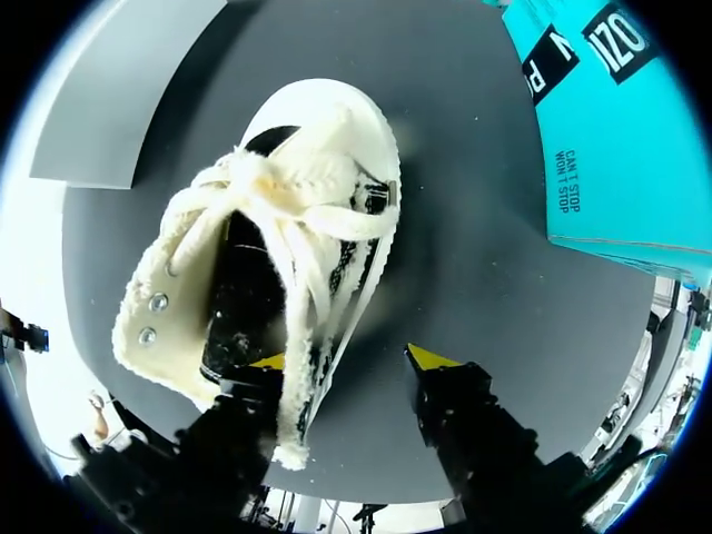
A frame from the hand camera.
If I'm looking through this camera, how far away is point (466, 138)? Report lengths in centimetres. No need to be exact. 14 centimetres.
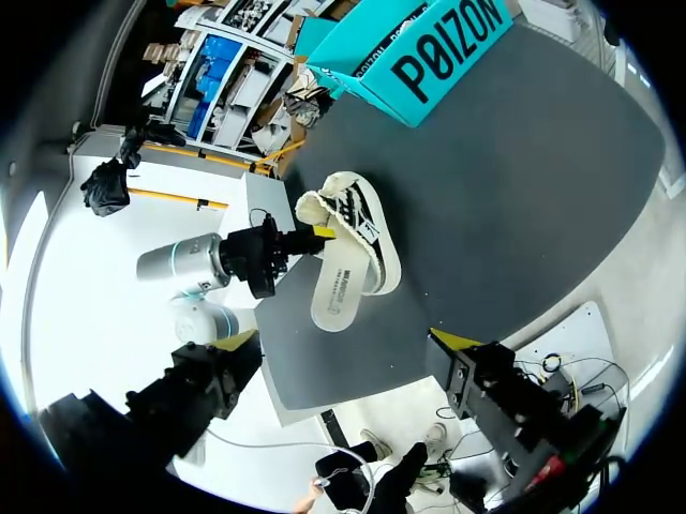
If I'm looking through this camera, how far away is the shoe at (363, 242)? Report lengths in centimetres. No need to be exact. 34 centimetres.
